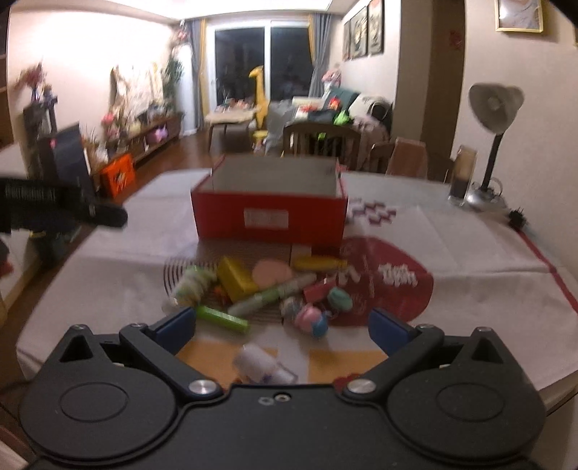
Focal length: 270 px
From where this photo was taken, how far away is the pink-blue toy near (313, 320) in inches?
13.3 in.
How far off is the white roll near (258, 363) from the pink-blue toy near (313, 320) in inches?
3.9 in.
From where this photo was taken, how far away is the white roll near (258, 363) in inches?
10.6 in.
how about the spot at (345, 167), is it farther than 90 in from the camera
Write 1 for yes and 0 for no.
0
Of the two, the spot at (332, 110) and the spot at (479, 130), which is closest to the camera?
The spot at (479, 130).
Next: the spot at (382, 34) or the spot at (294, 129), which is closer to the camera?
The spot at (294, 129).
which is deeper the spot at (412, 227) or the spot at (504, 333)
The spot at (412, 227).
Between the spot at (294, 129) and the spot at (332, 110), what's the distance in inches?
41.9 in.
